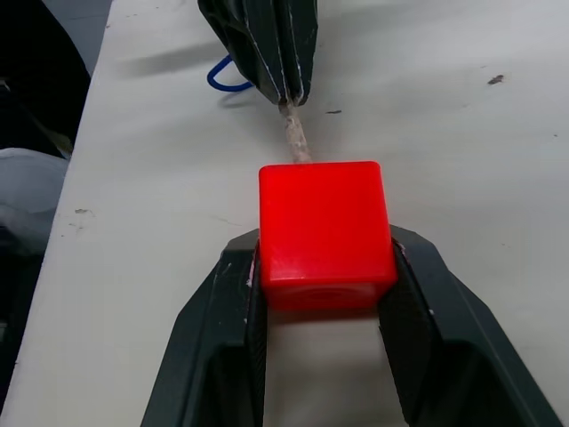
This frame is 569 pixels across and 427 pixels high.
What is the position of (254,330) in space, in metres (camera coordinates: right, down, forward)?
(-0.005, 0.022, 0.065)

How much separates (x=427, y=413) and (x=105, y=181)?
12.1 centimetres

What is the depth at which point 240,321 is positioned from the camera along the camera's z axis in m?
0.062

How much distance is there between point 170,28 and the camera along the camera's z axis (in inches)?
6.74

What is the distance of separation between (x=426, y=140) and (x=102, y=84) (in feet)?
0.455

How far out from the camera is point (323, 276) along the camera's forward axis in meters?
0.071

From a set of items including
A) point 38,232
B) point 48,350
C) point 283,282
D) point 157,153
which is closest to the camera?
point 283,282

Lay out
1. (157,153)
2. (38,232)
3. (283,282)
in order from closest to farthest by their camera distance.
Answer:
(283,282)
(157,153)
(38,232)

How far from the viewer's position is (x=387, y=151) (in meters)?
0.118

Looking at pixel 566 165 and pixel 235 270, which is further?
pixel 566 165

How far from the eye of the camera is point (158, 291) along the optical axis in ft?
0.336

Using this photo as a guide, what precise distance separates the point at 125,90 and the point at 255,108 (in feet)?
0.201

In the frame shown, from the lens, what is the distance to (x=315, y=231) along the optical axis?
0.075m

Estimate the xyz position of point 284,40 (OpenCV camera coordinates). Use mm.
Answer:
(0, -47, 96)

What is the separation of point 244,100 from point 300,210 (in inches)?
3.09

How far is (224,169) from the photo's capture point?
0.401ft

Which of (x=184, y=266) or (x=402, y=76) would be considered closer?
(x=184, y=266)

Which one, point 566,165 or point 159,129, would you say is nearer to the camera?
point 566,165

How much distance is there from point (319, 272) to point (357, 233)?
1.2cm

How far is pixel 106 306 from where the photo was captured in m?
0.102

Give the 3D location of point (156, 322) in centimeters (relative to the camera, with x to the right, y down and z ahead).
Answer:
(-3.6, 3.1, 9.8)

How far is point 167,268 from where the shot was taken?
10.6cm
